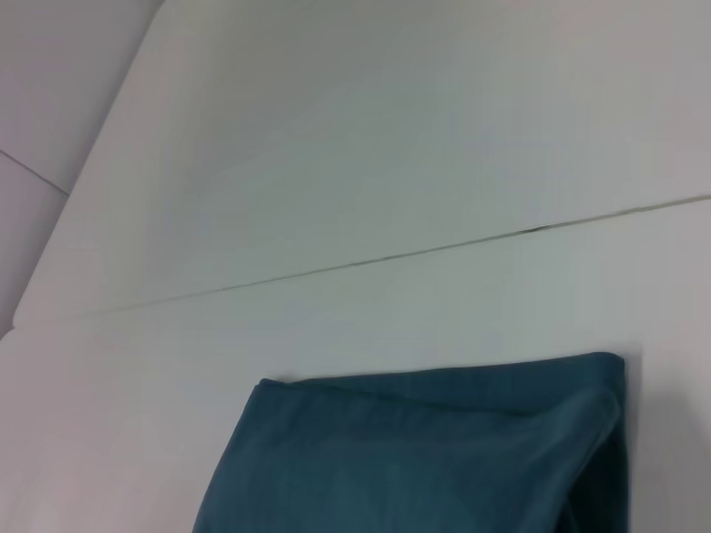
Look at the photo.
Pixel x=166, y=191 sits 0.754 meters from the camera.
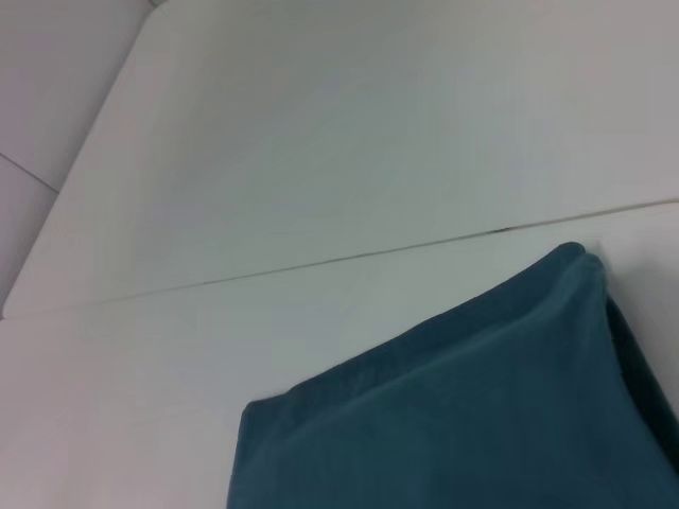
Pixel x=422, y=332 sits 0.411 meters from the camera.
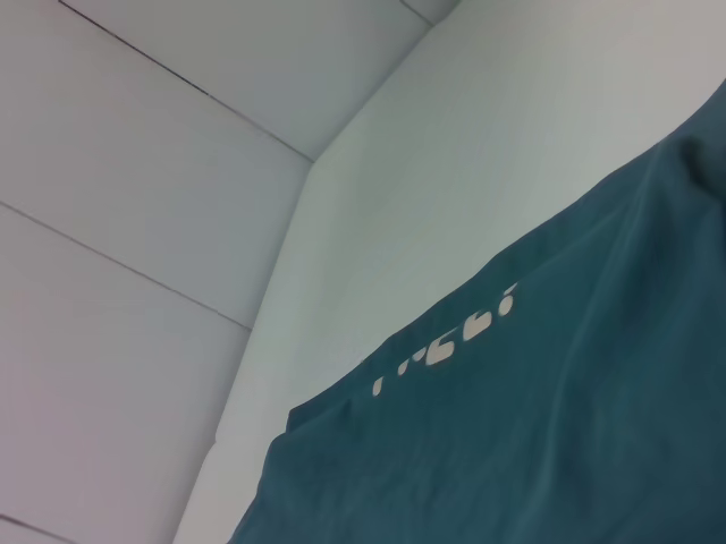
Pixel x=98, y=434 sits 0.932 meters from the camera.
